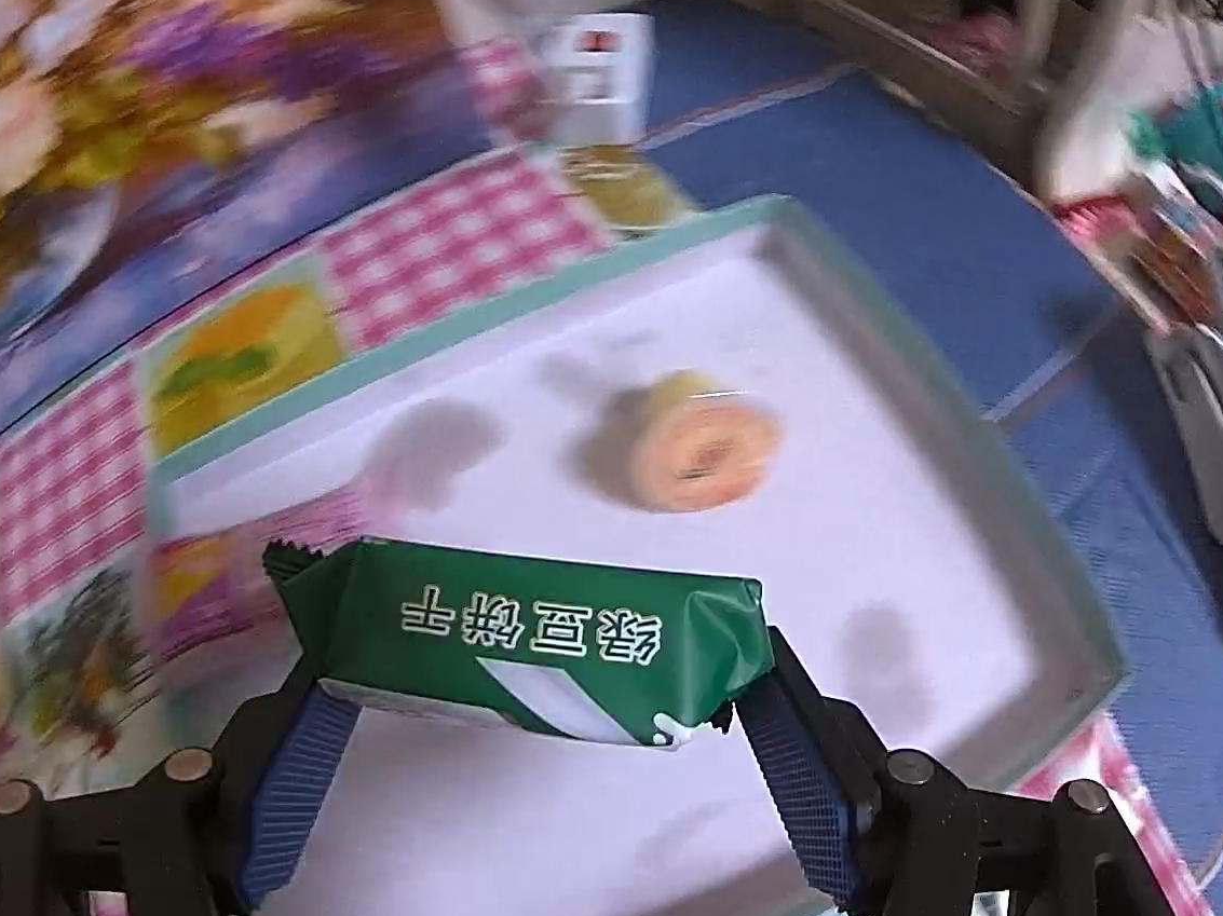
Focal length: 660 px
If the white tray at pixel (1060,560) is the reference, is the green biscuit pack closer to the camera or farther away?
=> closer
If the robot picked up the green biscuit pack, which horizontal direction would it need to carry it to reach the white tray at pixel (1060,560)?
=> right
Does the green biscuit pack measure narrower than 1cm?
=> no
